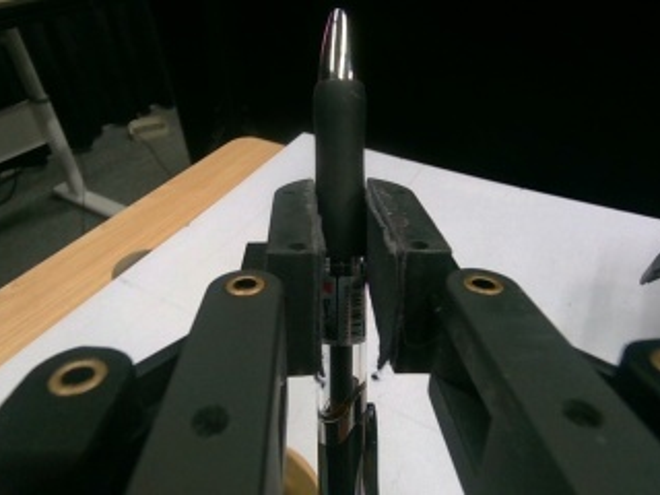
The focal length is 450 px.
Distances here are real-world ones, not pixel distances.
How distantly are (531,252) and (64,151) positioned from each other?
162.6 cm

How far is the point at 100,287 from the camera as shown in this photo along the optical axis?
36.3cm

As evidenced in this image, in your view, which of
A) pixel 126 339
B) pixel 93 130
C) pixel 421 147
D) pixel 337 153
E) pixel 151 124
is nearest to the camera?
pixel 337 153

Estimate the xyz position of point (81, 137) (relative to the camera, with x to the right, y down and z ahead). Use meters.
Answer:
(-1.091, -0.485, 1.923)

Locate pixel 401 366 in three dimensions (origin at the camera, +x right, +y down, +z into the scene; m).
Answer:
(0.014, 0.023, 0.086)

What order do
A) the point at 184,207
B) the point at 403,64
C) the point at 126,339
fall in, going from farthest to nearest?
the point at 403,64, the point at 184,207, the point at 126,339

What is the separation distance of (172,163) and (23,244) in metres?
0.64

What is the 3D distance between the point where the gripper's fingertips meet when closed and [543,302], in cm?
27.0

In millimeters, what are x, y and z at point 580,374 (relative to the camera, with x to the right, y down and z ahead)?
(31, 16, 57)

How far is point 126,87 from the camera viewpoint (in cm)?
207.4

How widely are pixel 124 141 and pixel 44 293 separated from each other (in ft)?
6.29

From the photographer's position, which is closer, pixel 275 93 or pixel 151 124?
pixel 275 93

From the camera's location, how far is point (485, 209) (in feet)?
1.36

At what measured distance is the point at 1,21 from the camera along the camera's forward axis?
0.83 metres

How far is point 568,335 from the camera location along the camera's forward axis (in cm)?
30.4

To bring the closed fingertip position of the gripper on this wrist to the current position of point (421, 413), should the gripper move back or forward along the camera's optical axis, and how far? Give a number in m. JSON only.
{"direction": "forward", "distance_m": 0.152}

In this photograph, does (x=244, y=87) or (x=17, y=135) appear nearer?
(x=244, y=87)

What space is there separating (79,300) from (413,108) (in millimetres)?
594

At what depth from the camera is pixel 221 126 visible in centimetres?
134.7

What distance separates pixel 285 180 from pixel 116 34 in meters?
1.93

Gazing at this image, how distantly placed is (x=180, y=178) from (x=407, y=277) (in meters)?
0.46

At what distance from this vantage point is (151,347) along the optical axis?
0.970 feet

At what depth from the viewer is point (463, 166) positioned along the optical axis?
0.74 m

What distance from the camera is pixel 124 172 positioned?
1.83 metres

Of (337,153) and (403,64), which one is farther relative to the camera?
(403,64)

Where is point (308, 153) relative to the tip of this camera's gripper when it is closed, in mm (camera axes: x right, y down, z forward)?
(-26, -101, 394)

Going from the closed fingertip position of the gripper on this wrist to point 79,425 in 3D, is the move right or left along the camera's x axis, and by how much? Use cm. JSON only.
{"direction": "left", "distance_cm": 3.0}
